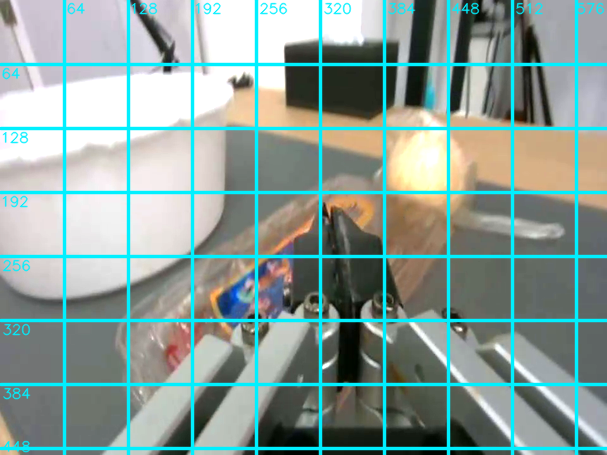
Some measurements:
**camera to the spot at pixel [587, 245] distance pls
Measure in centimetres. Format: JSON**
{"result_cm": 25.9}

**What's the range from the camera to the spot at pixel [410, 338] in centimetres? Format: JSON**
{"result_cm": 7.8}

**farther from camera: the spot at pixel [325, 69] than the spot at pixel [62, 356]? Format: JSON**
{"result": true}

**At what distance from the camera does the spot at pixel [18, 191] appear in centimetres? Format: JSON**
{"result_cm": 18.8}

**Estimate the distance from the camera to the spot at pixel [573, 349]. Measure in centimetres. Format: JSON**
{"result_cm": 18.5}

